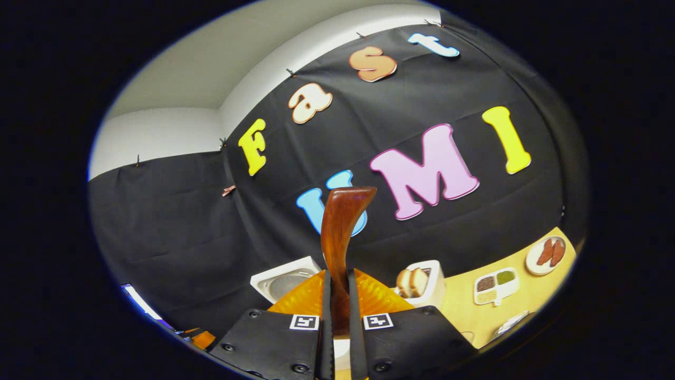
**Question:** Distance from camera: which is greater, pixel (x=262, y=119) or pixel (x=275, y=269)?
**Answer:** pixel (x=262, y=119)

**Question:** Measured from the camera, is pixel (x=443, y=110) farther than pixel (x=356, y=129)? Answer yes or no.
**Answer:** No.

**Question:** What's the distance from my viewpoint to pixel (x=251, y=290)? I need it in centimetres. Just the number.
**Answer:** 83.3

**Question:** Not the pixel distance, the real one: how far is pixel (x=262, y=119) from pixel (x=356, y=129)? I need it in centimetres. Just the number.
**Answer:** 63.9

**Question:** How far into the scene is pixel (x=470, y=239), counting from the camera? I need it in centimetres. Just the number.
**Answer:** 52.0

